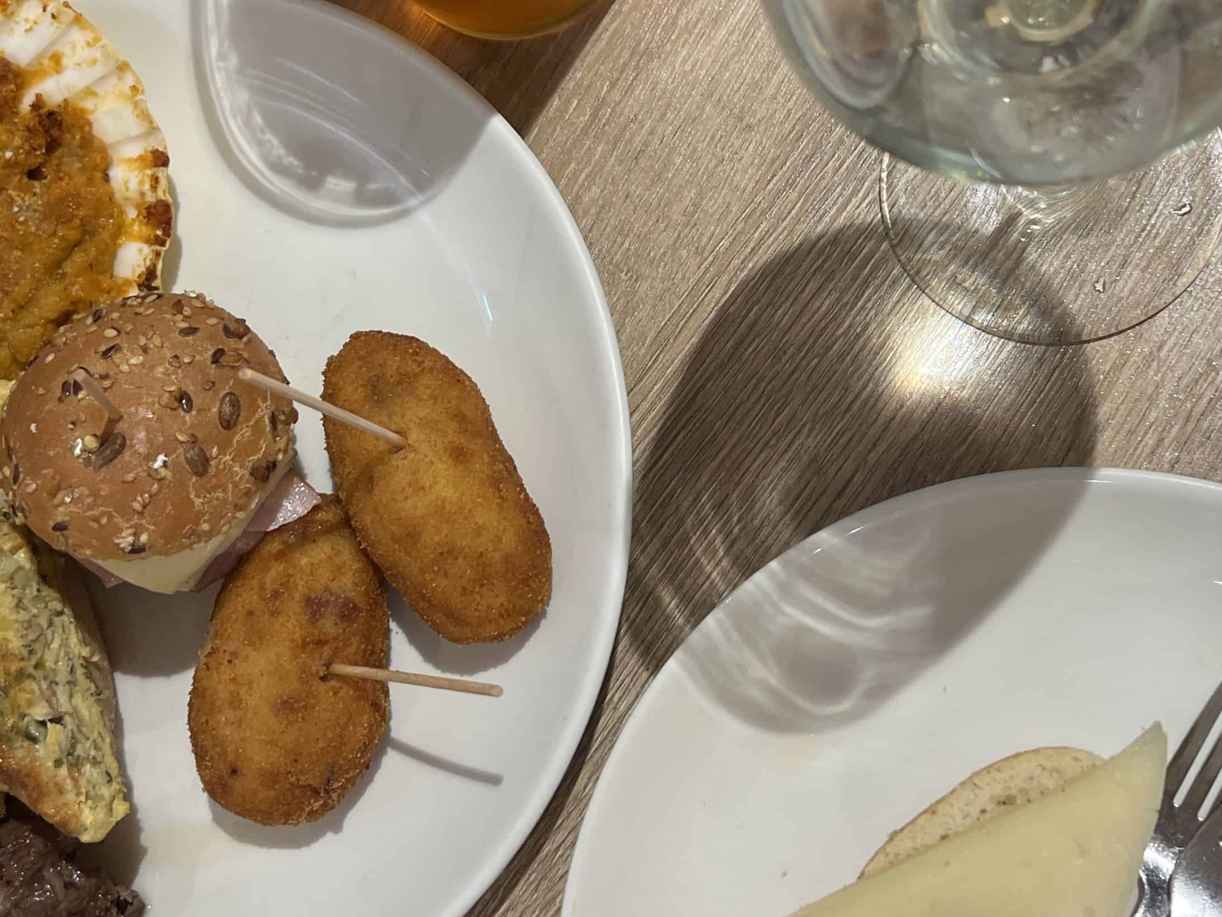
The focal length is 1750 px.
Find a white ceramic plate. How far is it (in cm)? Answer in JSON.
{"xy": [305, 260], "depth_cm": 42.6}
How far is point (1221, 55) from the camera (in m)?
0.291
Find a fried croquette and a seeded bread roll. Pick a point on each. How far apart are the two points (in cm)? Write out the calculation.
Fried croquette: at (285, 676), depth ≈ 39.5 cm
Seeded bread roll: at (151, 438), depth ≈ 39.2 cm
Offset across the image ≈ 6.1 cm
Depth offset = 39.5 - 39.2 = 0.3 cm
Distance = √(offset across the image² + depth offset²) = √(6.1² + 0.3²) = 6.1 cm
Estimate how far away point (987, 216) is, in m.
0.392
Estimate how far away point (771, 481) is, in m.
0.397
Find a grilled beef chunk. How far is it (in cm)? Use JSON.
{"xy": [30, 901], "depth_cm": 39.9}
